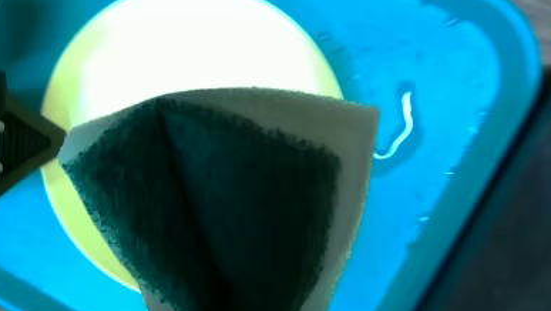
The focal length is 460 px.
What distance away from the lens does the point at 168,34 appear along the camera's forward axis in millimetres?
278

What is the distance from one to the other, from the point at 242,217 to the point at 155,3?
0.236 metres

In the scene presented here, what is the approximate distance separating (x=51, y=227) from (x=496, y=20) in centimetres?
29.6

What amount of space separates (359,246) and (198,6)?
17.2 cm

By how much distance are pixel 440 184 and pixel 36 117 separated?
0.234 m

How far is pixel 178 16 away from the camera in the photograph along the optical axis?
0.906 ft

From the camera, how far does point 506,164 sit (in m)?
0.257

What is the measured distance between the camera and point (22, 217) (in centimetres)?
29.9

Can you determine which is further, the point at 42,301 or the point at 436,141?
the point at 42,301

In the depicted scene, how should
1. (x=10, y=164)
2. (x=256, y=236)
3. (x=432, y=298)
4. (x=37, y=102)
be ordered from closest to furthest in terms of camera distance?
(x=256, y=236), (x=10, y=164), (x=432, y=298), (x=37, y=102)

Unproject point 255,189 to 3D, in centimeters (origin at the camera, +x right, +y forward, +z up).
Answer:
(-0.3, 7.4, -0.5)

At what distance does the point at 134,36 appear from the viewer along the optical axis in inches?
11.03

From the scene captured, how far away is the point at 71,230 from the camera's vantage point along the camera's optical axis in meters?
0.285

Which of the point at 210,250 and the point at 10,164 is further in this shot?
the point at 10,164

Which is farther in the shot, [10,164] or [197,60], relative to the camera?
[197,60]

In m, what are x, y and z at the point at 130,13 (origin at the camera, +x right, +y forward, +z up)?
(-0.090, 0.279, 0.088)

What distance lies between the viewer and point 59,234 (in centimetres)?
29.8

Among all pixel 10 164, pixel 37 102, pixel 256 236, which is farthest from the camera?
pixel 37 102

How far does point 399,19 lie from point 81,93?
0.650 ft

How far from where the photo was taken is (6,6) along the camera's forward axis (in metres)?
0.289

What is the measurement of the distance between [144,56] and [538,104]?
0.735 ft

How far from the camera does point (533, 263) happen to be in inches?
10.86

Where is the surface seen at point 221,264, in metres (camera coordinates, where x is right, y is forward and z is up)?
(-0.009, 0.077, -0.018)
